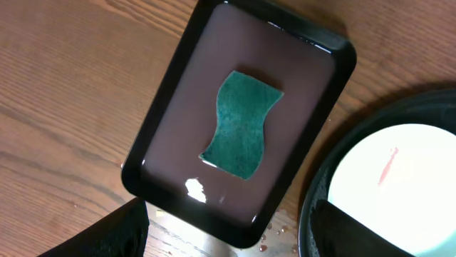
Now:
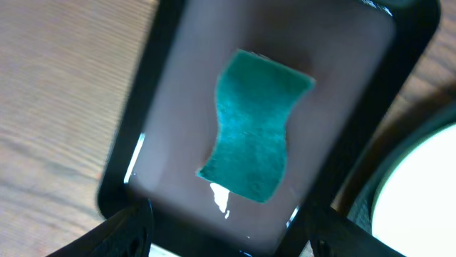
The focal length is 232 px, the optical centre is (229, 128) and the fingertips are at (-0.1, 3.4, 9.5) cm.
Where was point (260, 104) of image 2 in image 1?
[246, 108]
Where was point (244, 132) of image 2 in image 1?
[235, 126]
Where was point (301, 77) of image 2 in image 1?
[275, 91]
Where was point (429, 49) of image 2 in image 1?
[356, 77]
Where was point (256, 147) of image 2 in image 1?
[243, 138]
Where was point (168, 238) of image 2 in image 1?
[173, 207]
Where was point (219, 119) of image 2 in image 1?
[218, 117]
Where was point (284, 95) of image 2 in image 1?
[263, 102]
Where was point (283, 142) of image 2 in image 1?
[261, 135]
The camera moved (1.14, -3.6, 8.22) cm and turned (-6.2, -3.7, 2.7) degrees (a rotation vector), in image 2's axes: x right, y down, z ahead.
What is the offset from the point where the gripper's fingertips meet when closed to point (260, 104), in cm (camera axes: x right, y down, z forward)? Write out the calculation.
Match in image 1: (246, 108)
Lens distortion: small
With the camera's turn undone = (246, 108) rotated by (6.2, 3.7, -2.7) degrees = (260, 81)
Shift in y = 81 - 104 = -23 px
Pixels from centre = 81 - 128 = -47 px
Depth = (focal length × move down - pixels from centre × move ahead) / shift = (232 × (-3.6) - (-47) × 8.22) / (-23) = (-835.2 - (-386.34)) / (-23) = -448.86 / (-23) = 19.5 cm
Right of the camera = (x - centre x) × depth / focal length = (260 - 229) × 19.5 / 232 = 2.6 cm
Down from the camera = (y - centre y) × depth / focal length = (104 - 128) × 19.5 / 232 = -2.0 cm
Offset = (right, down, depth) - fingertips = (2.6, -2.0, 19.5) - (-0.1, 3.4, 9.5) = (2.7, -5.4, 10.0) cm
Between the fingers? no
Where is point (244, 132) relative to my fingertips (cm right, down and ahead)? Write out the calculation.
Match in image 1: (235, 126)
Lens distortion: small
With the camera's turn undone = (235, 126) rotated by (6.2, 3.7, -2.7) degrees = (249, 100)
Shift in y = 100 - 132 = -32 px
Pixels from centre = 100 - 128 = -28 px
Depth = (focal length × move down - pixels from centre × move ahead) / shift = (232 × (-3.6) - (-28) × 8.22) / (-32) = (-835.2 - (-230.16)) / (-32) = -605.04 / (-32) = 18.9 cm
Right of the camera = (x - centre x) × depth / focal length = (244 - 229) × 18.9 / 232 = 1.2 cm
Down from the camera = (y - centre y) × depth / focal length = (132 - 128) × 18.9 / 232 = 0.3 cm
Offset = (right, down, depth) - fingertips = (1.2, 0.3, 18.9) - (-0.1, 3.4, 9.5) = (1.3, -3.1, 9.4) cm
Between the fingers? no
